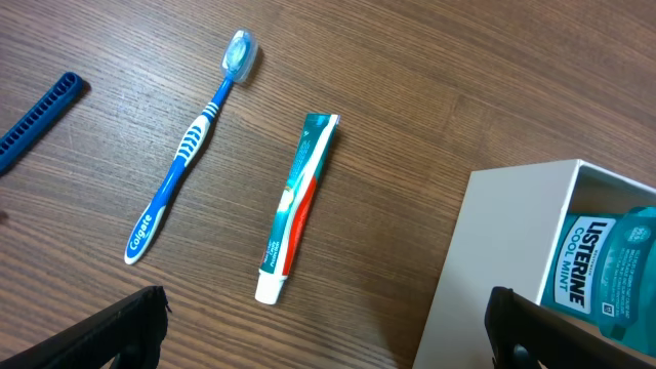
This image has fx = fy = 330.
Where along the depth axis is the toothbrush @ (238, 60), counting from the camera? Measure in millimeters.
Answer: 233 millimeters.
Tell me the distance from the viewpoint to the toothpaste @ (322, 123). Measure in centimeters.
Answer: 24.4 centimeters.
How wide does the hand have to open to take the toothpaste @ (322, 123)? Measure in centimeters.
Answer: 2.1 centimeters.
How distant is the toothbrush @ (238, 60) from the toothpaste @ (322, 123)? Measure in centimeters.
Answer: 7.3 centimeters.
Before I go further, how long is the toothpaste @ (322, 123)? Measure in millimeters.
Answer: 143 millimeters.
